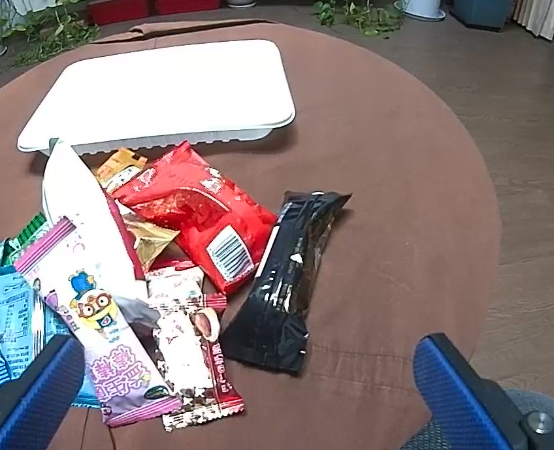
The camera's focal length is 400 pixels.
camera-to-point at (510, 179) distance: 1.030 metres
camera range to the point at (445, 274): 0.259 metres
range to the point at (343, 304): 0.246 metres
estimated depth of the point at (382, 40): 1.612 metres
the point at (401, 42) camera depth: 1.605 metres
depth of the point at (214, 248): 0.250 metres
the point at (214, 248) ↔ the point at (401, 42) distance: 1.698 metres
